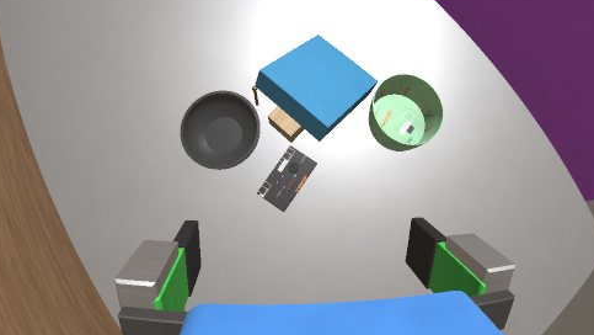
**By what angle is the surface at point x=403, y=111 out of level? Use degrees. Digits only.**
0

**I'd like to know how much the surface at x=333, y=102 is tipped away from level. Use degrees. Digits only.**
24

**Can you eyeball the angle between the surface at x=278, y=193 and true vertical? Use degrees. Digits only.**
90

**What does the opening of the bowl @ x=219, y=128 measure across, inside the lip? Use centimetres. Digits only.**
10.9

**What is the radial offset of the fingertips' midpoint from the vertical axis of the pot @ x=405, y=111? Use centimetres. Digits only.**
23.0

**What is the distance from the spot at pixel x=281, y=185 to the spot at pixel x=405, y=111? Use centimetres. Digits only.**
22.5

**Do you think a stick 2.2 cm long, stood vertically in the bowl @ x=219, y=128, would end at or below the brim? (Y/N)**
Y.

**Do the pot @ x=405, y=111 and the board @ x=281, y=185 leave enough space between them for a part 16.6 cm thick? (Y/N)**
N.

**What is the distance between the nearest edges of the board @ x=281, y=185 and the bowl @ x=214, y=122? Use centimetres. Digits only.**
3.8

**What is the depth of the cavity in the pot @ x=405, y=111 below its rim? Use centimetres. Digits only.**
6.0

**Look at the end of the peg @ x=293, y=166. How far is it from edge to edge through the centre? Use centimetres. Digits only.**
1.4

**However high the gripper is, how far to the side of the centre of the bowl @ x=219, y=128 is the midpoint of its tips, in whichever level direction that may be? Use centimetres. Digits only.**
19.0

